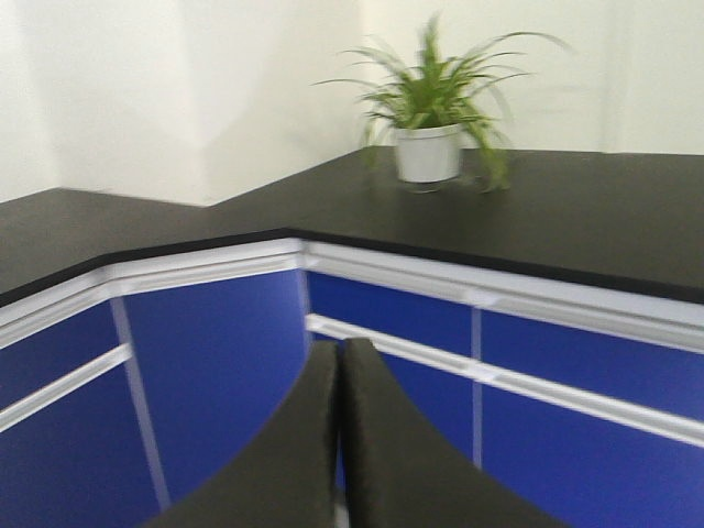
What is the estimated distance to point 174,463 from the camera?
4.006 feet

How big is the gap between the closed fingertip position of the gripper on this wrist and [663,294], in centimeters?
73.5

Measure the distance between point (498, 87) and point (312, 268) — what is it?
2.565 ft

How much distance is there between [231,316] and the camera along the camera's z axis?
1121 mm

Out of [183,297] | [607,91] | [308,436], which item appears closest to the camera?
[308,436]

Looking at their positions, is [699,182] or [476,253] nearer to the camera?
[476,253]

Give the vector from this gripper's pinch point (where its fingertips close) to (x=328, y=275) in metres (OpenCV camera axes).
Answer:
(-0.024, 0.044, 0.968)

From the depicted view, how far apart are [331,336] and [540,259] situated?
485mm

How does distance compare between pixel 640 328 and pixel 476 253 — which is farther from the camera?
pixel 476 253

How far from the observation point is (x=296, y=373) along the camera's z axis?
1.186 meters

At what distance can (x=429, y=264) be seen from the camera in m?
0.926

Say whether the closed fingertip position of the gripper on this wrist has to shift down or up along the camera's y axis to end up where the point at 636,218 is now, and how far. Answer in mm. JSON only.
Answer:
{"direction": "up", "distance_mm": 65}

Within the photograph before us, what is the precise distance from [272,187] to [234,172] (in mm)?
108

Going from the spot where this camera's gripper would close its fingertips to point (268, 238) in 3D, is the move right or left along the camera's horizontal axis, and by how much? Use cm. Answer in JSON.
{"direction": "left", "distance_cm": 14.3}

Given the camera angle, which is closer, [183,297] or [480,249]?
[480,249]

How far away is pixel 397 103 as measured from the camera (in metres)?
1.269

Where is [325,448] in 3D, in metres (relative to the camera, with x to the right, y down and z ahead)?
(-0.002, 0.029, 0.075)

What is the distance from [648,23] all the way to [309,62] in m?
0.820

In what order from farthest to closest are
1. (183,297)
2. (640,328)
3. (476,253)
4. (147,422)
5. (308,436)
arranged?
(147,422) > (183,297) > (476,253) > (640,328) > (308,436)

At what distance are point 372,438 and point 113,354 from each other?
112.8 cm

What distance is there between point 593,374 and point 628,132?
0.771 meters

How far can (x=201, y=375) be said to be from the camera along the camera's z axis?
115.5 cm

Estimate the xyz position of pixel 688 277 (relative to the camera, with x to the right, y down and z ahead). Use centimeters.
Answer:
(45.5, 5.1, 70.8)

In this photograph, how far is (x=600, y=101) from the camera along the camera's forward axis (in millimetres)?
1351

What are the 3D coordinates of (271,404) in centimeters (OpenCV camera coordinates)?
(-15.4, 36.9, 120.4)

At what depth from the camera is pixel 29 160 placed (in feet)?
5.222

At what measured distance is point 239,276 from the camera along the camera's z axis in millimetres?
1097
